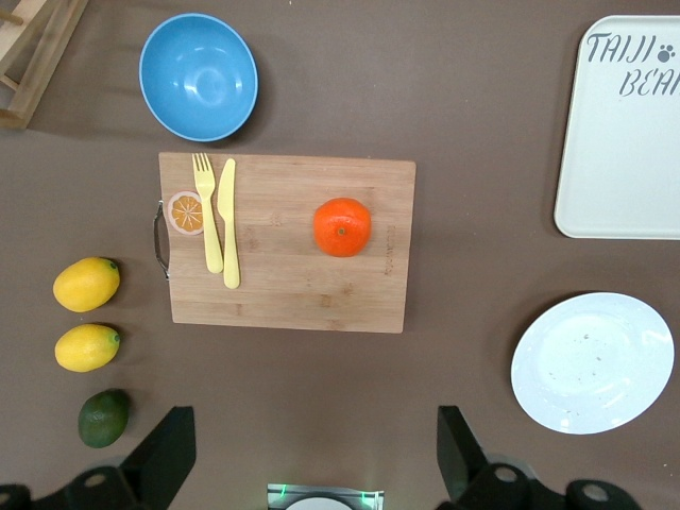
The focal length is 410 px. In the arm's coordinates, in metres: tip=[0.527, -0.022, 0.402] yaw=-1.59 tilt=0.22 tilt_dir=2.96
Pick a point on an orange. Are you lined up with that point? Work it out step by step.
Orange: pixel (343, 218)
Spot straight below the gripper: (344, 227)
Offset right in the picture: about 0.000 m
Offset up in the picture: about 0.010 m
Picture right, in the arm's axes = (cos(yaw), sin(yaw)) = (cos(-1.59), sin(-1.59)) = (-0.019, -1.000)
Picture up, in the arm's axes = (-sin(yaw), cos(yaw)) = (1.000, -0.019)
Move = offset right * picture right + offset up * picture up = 0.000 * (-0.019, -1.000) + 0.010 * (1.000, -0.019) = (0.010, 0.000) m
Target = tip + move = (0.527, -0.022) + (0.010, 0.000) = (0.537, -0.022) m
Length of the move = sqrt(0.010^2 + 0.000^2) = 0.010 m
Lined up (within 0.02 m)? 0.010 < 0.02, so yes
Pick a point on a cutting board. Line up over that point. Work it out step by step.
Cutting board: pixel (295, 287)
Spot straight below the gripper: (344, 227)
Offset right in the picture: about -0.070 m
Offset up in the picture: about -0.096 m
Picture right, in the arm's axes = (cos(yaw), sin(yaw)) = (cos(-1.59), sin(-1.59)) = (-0.019, -1.000)
Picture up, in the arm's axes = (-sin(yaw), cos(yaw)) = (1.000, -0.019)
Move = offset right * picture right + offset up * picture up = -0.070 * (-0.019, -1.000) + (-0.096) * (1.000, -0.019) = (-0.095, 0.072) m
Target = tip + move = (0.527, -0.022) + (-0.095, 0.072) = (0.432, 0.050) m
Length of the move = sqrt((-0.095)^2 + 0.072^2) = 0.119 m
Lined up before moving (within 0.02 m)? 0.119 >= 0.02, so no
